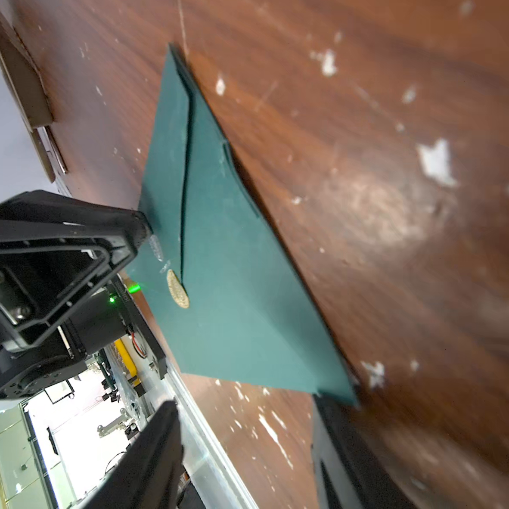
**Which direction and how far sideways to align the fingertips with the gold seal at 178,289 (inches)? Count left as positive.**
+1.3

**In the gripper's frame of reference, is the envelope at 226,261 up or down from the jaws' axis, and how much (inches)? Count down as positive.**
-1.2

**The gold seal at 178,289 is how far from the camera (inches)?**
6.8

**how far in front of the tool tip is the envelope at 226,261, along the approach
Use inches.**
1.6

